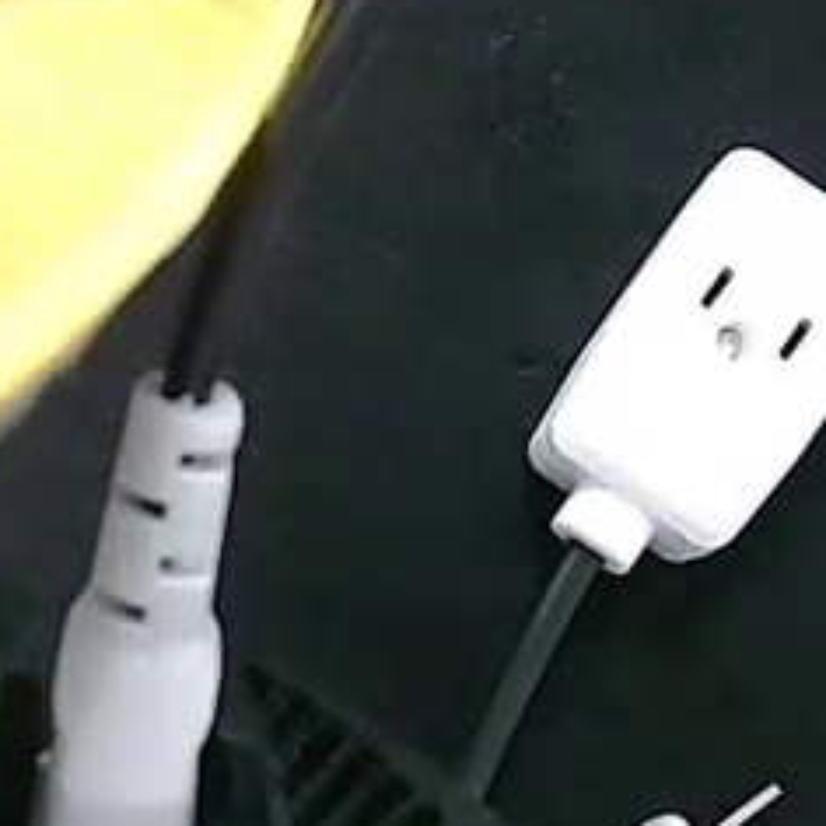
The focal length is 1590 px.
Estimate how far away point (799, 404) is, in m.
0.202
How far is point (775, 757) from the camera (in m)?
0.211
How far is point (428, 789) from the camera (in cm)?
11.2
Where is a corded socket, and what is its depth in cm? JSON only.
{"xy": [722, 358], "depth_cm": 20.4}
